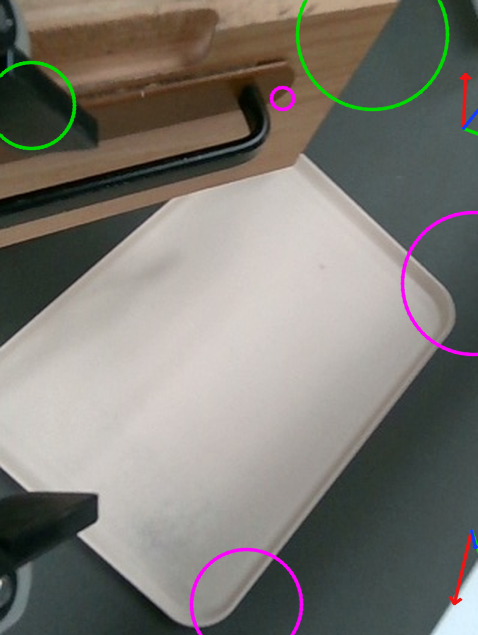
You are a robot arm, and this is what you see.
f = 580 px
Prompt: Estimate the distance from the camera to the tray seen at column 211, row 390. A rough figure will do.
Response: Close to 485 mm.

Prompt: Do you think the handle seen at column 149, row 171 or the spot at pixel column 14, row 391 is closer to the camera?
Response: The handle seen at column 149, row 171 sits closer.

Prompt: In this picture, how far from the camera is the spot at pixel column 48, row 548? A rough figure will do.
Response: Around 112 mm.

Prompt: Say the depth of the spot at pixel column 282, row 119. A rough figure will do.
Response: Roughly 263 mm from the viewpoint.

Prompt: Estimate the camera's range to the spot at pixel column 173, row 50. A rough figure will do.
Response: Estimated at 195 mm.

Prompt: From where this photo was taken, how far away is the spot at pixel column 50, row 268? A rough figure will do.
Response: It's roughly 494 mm from the lens.

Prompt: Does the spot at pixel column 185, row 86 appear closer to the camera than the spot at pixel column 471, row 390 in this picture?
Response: yes

